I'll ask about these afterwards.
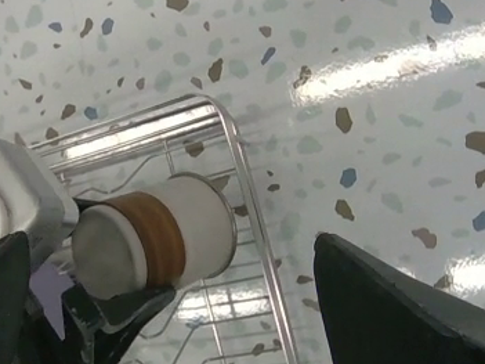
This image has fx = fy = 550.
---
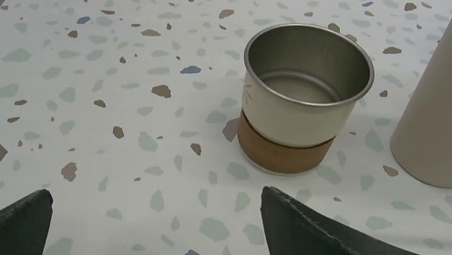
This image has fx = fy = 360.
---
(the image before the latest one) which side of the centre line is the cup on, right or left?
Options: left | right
left
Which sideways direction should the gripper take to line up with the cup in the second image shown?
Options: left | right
right
